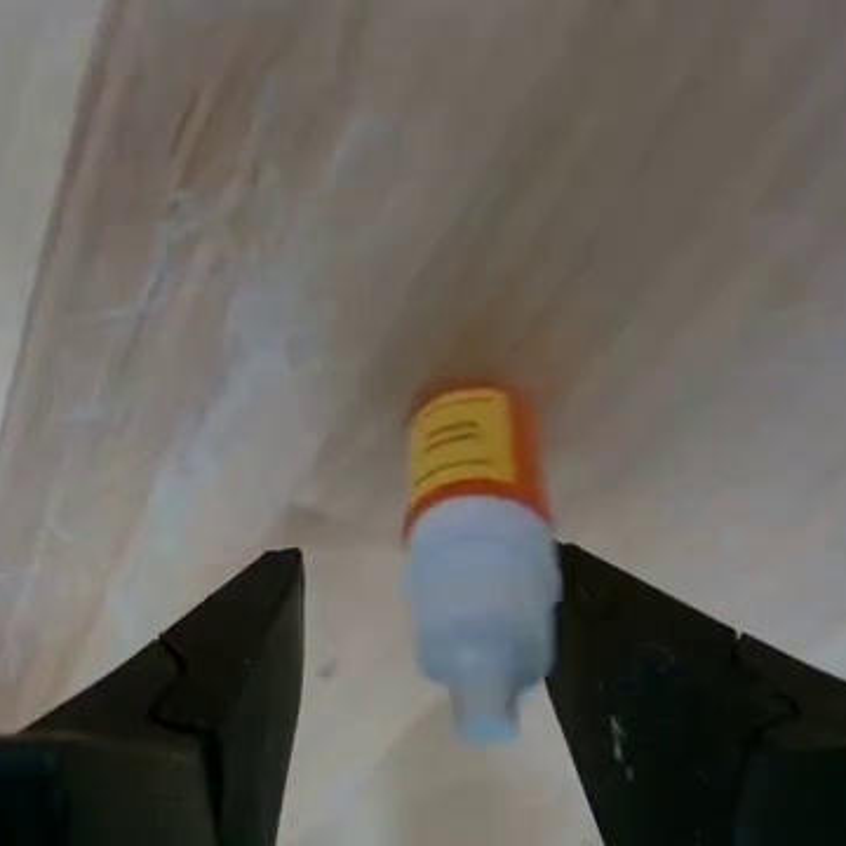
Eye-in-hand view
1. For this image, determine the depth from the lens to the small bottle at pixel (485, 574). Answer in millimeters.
about 87 millimeters
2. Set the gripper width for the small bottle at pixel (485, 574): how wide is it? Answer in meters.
about 0.018 meters
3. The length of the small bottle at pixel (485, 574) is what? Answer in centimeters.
about 4.7 centimeters
